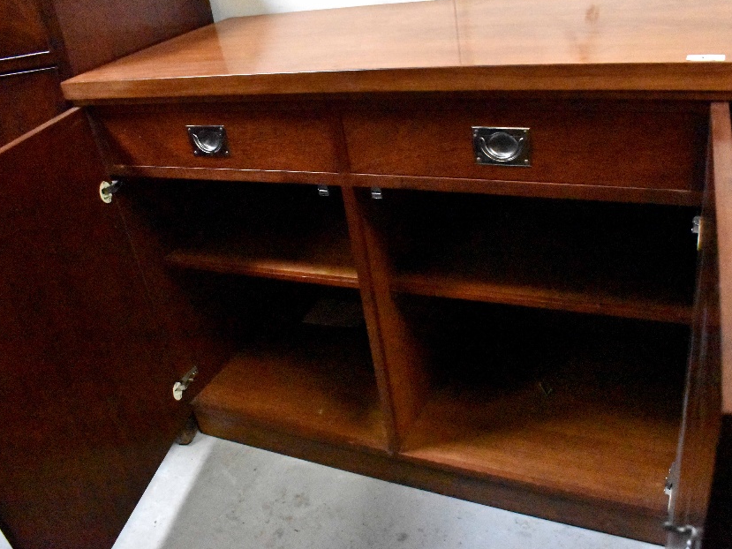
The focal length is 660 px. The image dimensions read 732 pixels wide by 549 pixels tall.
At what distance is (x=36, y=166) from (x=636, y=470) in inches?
37.5

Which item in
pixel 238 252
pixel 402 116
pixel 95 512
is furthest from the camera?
pixel 238 252

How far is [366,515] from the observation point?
115 centimetres

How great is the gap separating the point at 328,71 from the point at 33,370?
1.73 feet

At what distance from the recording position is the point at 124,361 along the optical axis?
1052 millimetres

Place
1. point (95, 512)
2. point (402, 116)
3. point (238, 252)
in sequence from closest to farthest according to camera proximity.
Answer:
point (402, 116) → point (95, 512) → point (238, 252)

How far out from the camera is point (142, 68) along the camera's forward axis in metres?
0.97

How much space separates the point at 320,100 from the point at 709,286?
1.72 feet

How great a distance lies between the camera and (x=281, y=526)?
1158mm

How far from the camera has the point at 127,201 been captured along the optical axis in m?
1.06

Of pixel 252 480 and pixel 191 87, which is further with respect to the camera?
pixel 252 480

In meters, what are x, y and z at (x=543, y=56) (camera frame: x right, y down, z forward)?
(0.20, -0.24, 0.72)

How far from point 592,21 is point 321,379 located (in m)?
0.81

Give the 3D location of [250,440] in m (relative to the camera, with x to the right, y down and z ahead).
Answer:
(-0.23, 0.33, 1.33)

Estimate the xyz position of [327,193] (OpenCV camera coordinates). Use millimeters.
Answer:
(-59, -123, 1009)

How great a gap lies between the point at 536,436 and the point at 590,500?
134 mm

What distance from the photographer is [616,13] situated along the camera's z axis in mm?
885

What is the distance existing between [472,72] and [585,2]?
0.39 metres

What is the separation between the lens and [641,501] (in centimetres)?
95

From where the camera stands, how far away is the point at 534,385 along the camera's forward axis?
3.95 ft

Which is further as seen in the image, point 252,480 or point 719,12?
point 252,480

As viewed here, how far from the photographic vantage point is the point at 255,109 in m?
0.89
